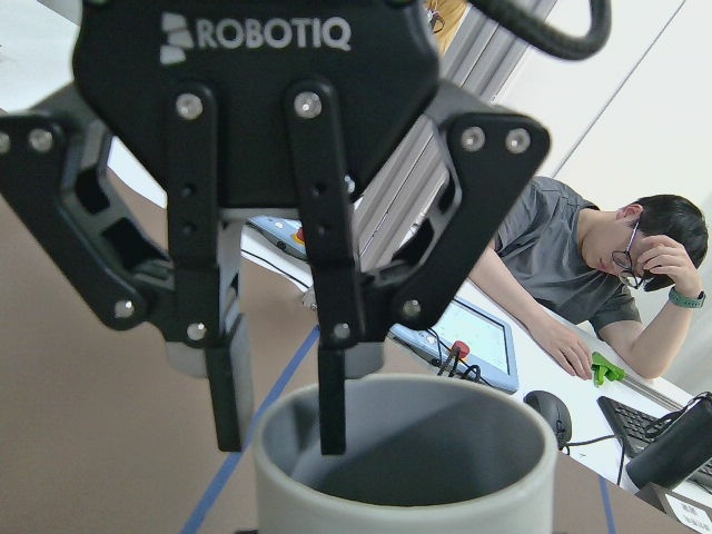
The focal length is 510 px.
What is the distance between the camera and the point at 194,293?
129 mm

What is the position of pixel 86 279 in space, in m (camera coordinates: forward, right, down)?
(0.128, -0.068, 0.004)

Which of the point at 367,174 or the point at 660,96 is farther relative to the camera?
the point at 660,96

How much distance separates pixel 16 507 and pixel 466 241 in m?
0.346

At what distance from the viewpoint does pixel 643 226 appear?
3.708 ft

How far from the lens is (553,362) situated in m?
1.079

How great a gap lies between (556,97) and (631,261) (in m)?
1.302

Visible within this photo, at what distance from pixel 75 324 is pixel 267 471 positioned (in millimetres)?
391

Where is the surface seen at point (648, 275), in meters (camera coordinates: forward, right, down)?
(1.126, 0.637, 0.022)

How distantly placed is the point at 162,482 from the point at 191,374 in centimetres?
28.7

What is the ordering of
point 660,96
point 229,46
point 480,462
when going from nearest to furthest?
point 229,46 → point 480,462 → point 660,96

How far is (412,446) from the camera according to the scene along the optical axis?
0.186m

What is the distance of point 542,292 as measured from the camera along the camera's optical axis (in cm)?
131.2

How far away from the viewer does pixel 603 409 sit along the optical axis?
3.307ft

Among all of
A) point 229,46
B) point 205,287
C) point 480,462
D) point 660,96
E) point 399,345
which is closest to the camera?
point 229,46

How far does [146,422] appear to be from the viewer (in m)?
0.409

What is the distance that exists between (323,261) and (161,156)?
0.044 meters

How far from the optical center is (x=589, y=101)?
2.191m

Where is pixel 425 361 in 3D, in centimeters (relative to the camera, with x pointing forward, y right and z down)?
(84.1, 11.1, 15.7)

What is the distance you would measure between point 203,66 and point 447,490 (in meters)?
0.156

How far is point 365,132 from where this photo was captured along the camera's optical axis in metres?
0.115

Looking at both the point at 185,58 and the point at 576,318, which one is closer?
the point at 185,58

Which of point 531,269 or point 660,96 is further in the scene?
point 660,96
